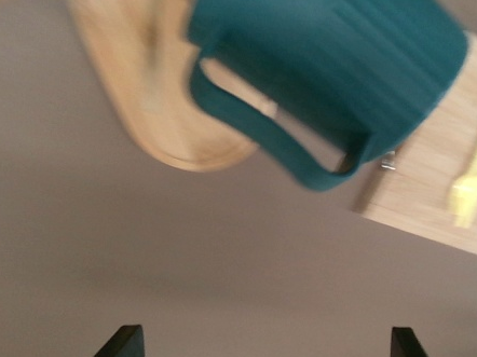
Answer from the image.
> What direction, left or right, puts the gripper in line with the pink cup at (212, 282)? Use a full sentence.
I don't see a pink cup.
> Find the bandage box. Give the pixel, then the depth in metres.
I can't spot any bandage box.
> Any cup in view? Answer yes or no.
yes
